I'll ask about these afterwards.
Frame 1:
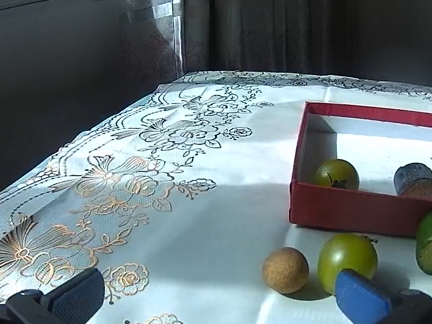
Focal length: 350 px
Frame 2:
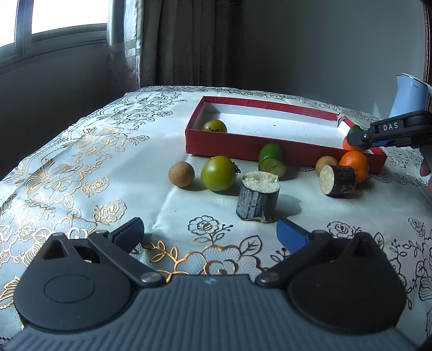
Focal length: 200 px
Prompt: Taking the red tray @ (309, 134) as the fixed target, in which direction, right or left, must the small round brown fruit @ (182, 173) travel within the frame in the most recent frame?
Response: Right

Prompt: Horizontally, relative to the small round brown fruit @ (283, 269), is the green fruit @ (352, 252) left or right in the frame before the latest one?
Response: Right

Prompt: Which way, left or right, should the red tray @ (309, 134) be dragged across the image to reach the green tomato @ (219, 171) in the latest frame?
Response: Left

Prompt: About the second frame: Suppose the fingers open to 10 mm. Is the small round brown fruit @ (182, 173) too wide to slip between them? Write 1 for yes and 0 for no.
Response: 1

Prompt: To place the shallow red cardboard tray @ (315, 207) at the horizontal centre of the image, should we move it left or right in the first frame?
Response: Left

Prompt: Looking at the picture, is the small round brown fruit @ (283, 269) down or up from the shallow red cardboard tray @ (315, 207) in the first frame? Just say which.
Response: Down

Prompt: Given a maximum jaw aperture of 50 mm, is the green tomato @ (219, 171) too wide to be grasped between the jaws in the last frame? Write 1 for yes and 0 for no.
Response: 0

